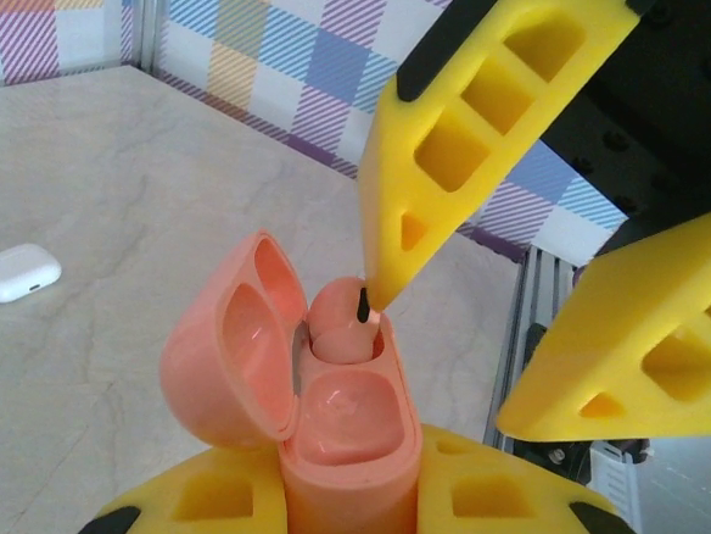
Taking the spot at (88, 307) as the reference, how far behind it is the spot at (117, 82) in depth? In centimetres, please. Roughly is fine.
33
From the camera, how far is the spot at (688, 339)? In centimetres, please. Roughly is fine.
8
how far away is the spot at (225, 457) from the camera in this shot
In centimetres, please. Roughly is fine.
7
